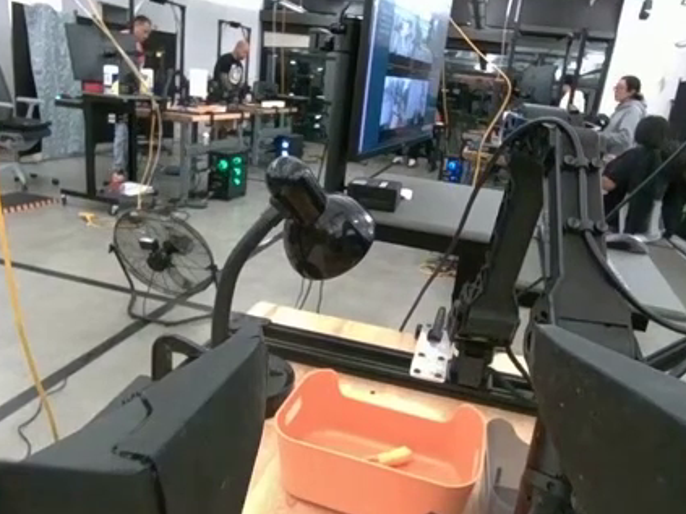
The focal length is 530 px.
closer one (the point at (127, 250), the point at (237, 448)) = point at (237, 448)
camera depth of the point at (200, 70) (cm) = 532
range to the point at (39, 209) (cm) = 437
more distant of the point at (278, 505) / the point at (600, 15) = point at (600, 15)
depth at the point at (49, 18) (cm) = 494
